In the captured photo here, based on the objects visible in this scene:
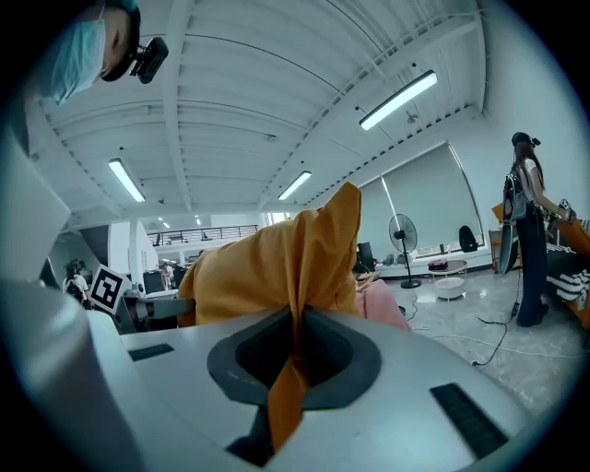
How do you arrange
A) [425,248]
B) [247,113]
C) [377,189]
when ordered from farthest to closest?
1. [377,189]
2. [425,248]
3. [247,113]

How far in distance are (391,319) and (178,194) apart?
13.855 feet

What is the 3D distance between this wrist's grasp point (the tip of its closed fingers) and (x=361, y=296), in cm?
68.7

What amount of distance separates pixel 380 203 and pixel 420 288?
2.237m

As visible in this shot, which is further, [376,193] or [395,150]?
[376,193]

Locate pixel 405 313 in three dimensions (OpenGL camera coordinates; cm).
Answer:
(148.5, -105.1, -147.7)

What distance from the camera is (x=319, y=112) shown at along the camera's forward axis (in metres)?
1.572

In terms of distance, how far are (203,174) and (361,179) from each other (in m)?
3.818

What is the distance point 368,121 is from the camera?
54.23 inches

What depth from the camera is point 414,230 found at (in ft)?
7.247

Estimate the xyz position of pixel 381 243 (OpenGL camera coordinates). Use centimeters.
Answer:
(223.4, -17.2, -335.2)

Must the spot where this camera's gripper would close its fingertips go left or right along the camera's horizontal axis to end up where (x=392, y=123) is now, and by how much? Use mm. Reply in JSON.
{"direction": "right", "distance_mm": 1750}

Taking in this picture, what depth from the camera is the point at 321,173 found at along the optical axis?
333.2 centimetres

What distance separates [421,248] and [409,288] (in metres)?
1.022

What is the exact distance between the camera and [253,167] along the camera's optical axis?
8.400 feet

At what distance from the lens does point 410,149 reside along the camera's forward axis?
226.3 centimetres

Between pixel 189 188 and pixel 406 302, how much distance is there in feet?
15.621

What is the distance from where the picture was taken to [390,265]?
297.8 centimetres

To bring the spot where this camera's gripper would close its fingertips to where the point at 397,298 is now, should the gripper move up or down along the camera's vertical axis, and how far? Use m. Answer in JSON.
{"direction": "down", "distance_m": 1.024}

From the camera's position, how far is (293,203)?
487.5 cm

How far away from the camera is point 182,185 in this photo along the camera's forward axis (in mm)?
2196

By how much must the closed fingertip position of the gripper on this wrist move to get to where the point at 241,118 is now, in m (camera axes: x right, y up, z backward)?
(-0.738, 1.643, -1.339)

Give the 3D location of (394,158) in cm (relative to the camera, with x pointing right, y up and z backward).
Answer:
(228.9, 187.0, -261.7)

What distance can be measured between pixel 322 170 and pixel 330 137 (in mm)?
1029

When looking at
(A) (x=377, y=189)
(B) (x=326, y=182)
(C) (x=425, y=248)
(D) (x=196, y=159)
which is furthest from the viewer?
(B) (x=326, y=182)

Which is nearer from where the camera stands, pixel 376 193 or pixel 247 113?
pixel 247 113

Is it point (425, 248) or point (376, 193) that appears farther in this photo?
point (376, 193)
